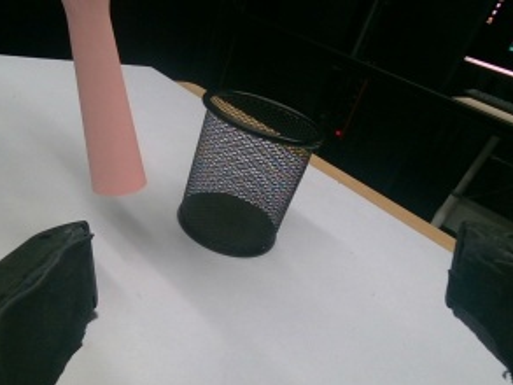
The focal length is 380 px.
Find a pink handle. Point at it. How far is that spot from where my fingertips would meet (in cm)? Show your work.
Where the fingertips would meet: at (269, 232), depth ≈ 11.2 cm
Pink handle: at (114, 158), depth ≈ 20.0 cm
Ahead = object depth - fingertip depth = 20.0 - 11.2 = 8.8 cm
Right of the fingertips ≈ -7.4 cm
Down from the fingertips ≈ -3.4 cm
Straight-line distance = √(ahead² + right² + down²) = √(8.8² + (-7.4)² + (-3.4)²) = 12.0 cm
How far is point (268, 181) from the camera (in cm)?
25.5
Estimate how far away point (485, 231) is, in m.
0.078
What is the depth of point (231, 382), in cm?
19.3
